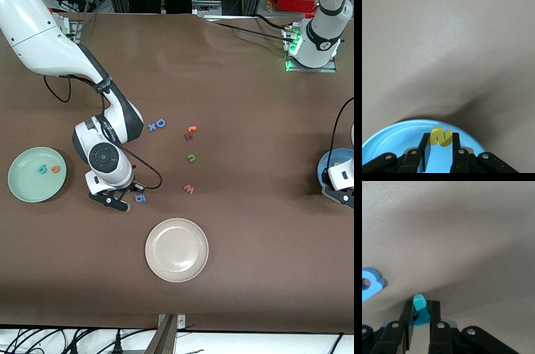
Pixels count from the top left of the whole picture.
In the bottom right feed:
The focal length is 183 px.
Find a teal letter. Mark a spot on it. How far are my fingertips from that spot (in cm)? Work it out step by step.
Where the fingertips would meet: at (423, 312), depth ≈ 16.4 cm
Teal letter: at (419, 304), depth ≈ 15.0 cm
Forward = object depth - fingertip depth = 15.0 - 16.4 = -1.4 cm
Right of the fingertips ≈ -0.2 cm
Down from the fingertips ≈ -1.1 cm
Distance = √(forward² + right² + down²) = √((-1.4)² + (-0.2)² + (-1.1)²) = 1.8 cm
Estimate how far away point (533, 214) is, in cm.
14.9
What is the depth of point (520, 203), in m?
0.15
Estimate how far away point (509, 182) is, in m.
0.14
